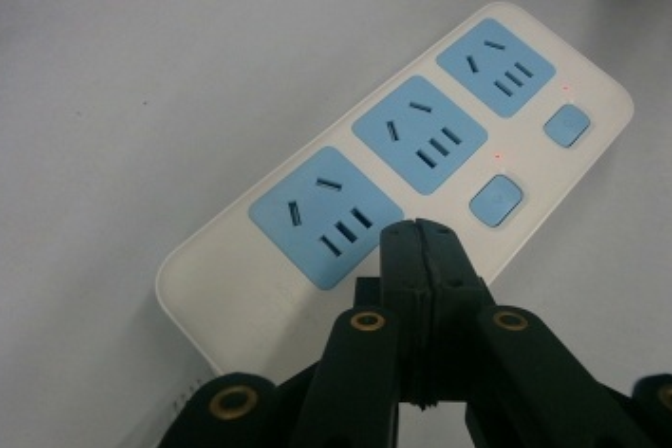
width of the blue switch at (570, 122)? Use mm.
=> about 10 mm
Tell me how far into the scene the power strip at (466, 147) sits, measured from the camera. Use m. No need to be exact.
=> about 0.13 m
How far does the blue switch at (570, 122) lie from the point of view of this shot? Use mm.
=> about 143 mm
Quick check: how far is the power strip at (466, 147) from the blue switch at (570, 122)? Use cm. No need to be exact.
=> about 4 cm
